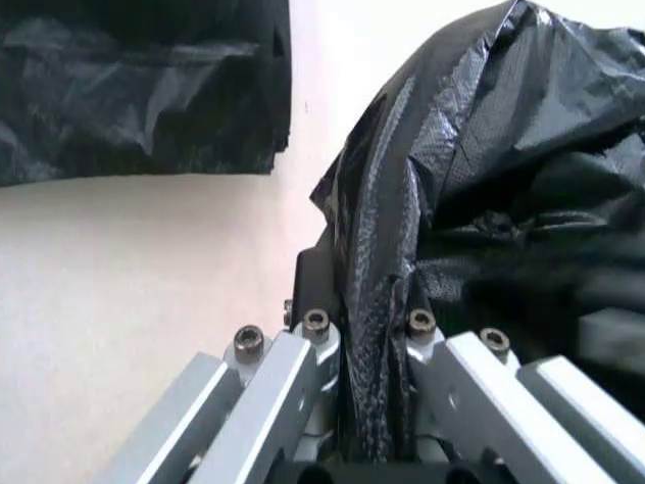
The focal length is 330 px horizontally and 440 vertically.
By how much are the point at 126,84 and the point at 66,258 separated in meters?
0.145

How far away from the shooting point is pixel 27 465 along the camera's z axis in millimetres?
336

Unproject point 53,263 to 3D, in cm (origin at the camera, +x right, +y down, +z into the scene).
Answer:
(-26.2, 1.6, 31.7)

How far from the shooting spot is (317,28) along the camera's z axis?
0.433 m

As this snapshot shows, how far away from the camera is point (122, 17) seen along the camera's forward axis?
281mm

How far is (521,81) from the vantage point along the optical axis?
13.9 cm

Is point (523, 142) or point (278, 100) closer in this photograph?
point (523, 142)

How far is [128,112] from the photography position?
0.294 m

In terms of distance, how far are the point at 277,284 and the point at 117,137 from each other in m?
0.248

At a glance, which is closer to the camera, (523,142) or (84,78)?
(523,142)

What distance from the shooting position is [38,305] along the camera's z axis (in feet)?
1.037

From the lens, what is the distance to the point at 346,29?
0.457 m

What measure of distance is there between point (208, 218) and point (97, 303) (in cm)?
13.5

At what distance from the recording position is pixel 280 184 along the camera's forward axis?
1.475 ft

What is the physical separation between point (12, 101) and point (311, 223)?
33.2cm

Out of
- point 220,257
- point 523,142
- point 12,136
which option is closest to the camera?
point 523,142

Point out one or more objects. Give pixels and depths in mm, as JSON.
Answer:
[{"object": "garbage bag", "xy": [485, 170], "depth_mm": 133}]

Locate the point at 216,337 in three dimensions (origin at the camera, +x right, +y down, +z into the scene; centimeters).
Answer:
(-13.9, 9.6, 43.7)
